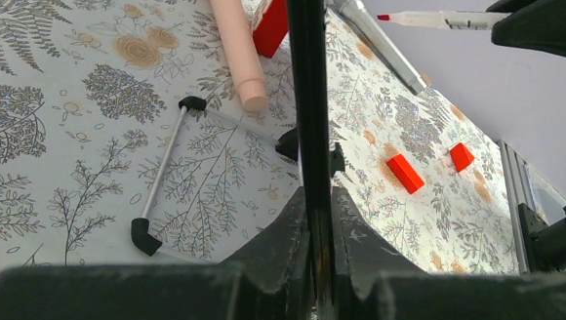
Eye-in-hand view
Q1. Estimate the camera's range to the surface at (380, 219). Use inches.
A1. The depth is 17.4 inches.

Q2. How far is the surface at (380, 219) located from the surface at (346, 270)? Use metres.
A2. Close to 0.380 metres.

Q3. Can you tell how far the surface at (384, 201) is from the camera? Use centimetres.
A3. I'd say 46.5 centimetres.

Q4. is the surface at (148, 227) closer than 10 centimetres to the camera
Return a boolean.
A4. false

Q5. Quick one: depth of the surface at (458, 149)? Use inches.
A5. Around 25.6 inches.

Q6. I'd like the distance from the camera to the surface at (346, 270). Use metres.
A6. The surface at (346, 270) sits about 0.076 metres away.

